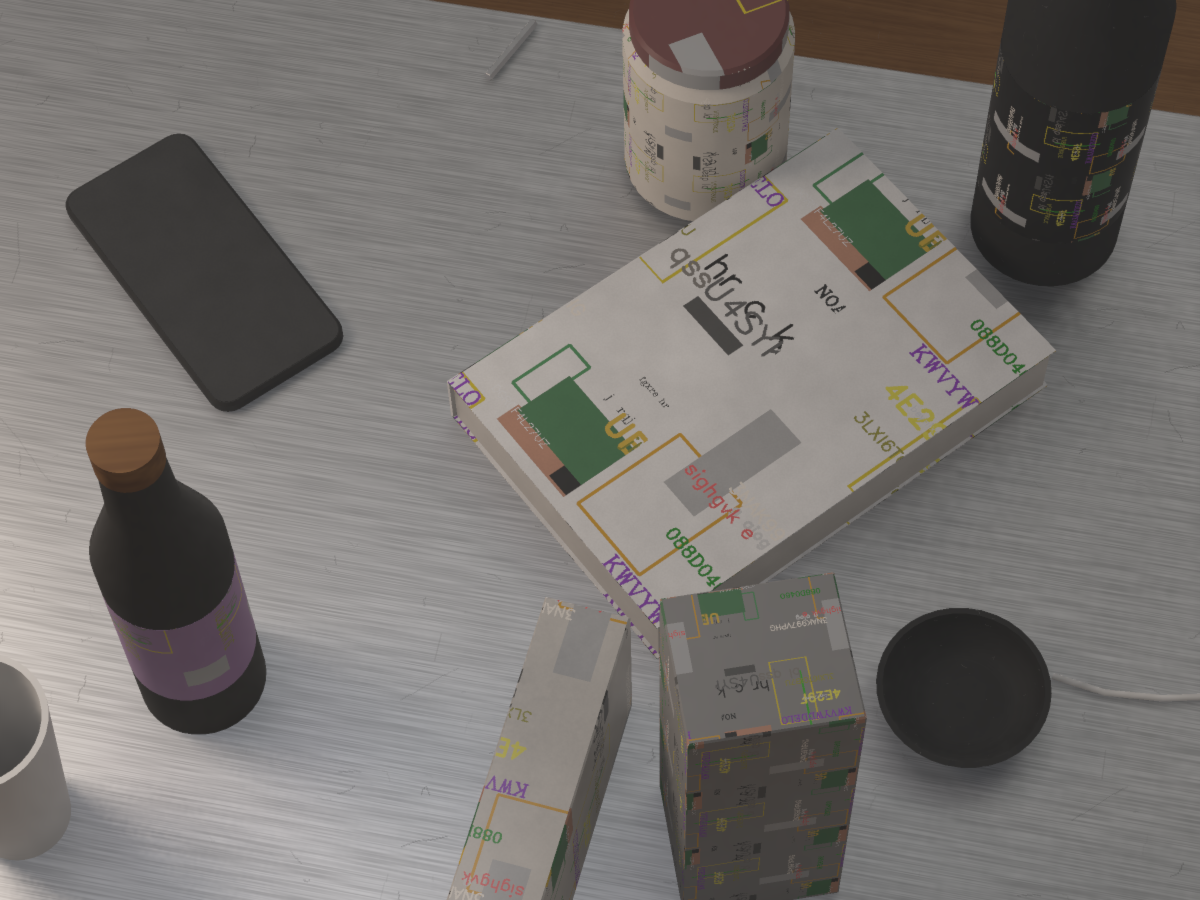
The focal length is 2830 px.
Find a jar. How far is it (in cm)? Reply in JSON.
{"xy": [705, 98], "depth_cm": 136.2}
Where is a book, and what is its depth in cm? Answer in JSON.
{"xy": [749, 384], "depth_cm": 137.3}
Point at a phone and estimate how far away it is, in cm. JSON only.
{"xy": [204, 272], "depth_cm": 144.1}
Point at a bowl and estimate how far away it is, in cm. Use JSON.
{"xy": [963, 687], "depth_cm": 132.7}
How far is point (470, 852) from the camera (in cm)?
119.4
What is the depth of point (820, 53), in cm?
240.2
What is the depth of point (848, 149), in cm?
143.8
